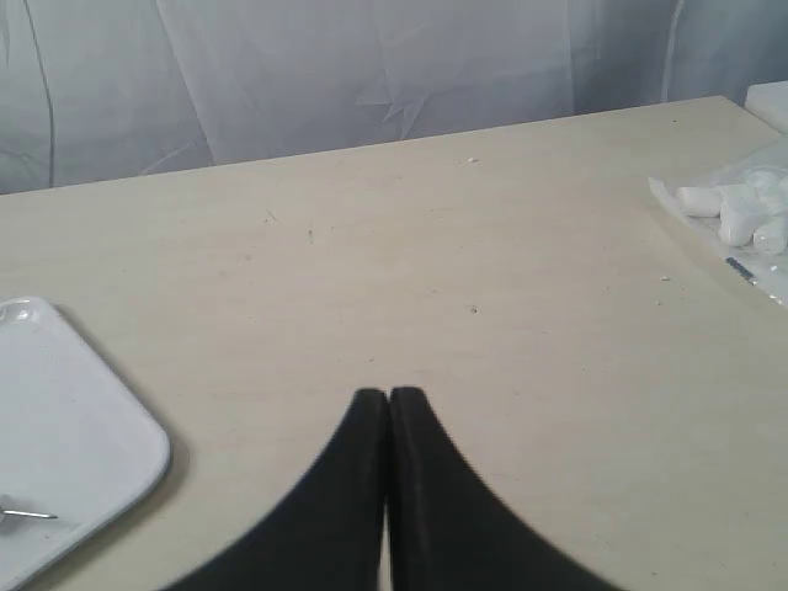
Looking down from my wrist, is the tray near (x=74, y=419) off to my left? Yes or no?
Answer:
yes
What's the approach distance from the fingertips to the tray near (x=74, y=419)? Answer in a sentence.
Answer:
Along where the gripper points, the separation between its tips and the tray near (x=74, y=419) is 0.218 metres.
